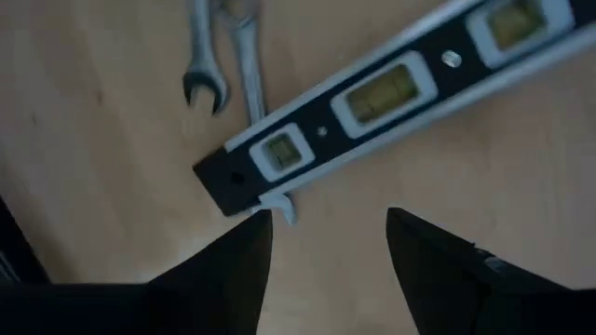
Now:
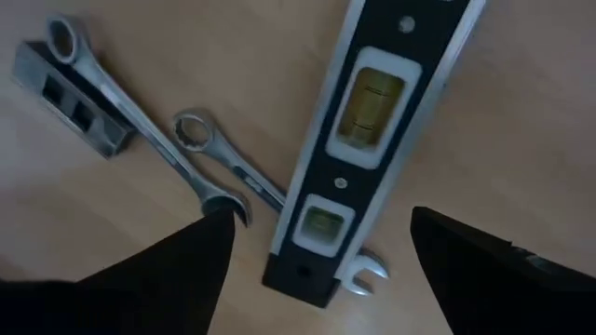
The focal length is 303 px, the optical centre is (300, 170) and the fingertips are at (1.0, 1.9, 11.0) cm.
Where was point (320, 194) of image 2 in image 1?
[300, 129]
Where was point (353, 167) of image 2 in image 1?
[338, 127]
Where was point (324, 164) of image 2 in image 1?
[320, 111]
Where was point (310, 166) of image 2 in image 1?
[310, 105]
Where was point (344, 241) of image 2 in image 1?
[288, 174]
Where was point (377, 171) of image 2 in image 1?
[353, 141]
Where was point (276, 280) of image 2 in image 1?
[206, 173]
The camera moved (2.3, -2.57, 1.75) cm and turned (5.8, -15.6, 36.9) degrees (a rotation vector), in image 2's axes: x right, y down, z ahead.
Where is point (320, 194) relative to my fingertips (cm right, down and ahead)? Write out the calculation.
Same point in image 1: (300, 129)
Lens distortion: small
Without the rotation = (300, 129) rotated by (-5.8, 15.6, -36.9) degrees = (363, 140)
Parallax in y = 140 - 194 = -54 px
Pixels from centre = 140 - 170 = -30 px
Depth = (focal length · move down - pixels from centre · move ahead) / parallax = (303 · (-2.57) - (-30) · 1.75) / (-54) = (-778.71 - (-52.5)) / (-54) = -726.21 / (-54) = 13.4 cm
Right of the camera = (x - centre x) · depth / focal length = (320 - 300) · 13.4 / 303 = 0.9 cm
Down from the camera = (y - centre y) · depth / focal length = (194 - 170) · 13.4 / 303 = 1.1 cm
Offset = (right, down, depth) - fingertips = (0.9, 1.1, 13.4) - (1.0, 1.9, 11.0) = (-0.1, -0.8, 2.4) cm
Between the fingers? no
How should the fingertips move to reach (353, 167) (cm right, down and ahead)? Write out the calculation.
Same point in image 1: (338, 127)
Lens distortion: small
Without the rotation = (338, 127) rotated by (-5.8, 15.6, -36.9) degrees = (393, 113)
Parallax in y = 113 - 167 = -54 px
Pixels from centre = 113 - 170 = -57 px
Depth = (focal length · move down - pixels from centre · move ahead) / parallax = (303 · (-2.57) - (-57) · 1.75) / (-54) = (-778.71 - (-99.75)) / (-54) = -678.96 / (-54) = 12.6 cm
Right of the camera = (x - centre x) · depth / focal length = (353 - 300) · 12.6 / 303 = 2.2 cm
Down from the camera = (y - centre y) · depth / focal length = (167 - 170) · 12.6 / 303 = -0.1 cm
Offset = (right, down, depth) - fingertips = (2.2, -0.1, 12.6) - (1.0, 1.9, 11.0) = (1.2, -2.0, 1.6) cm
Between the fingers? no
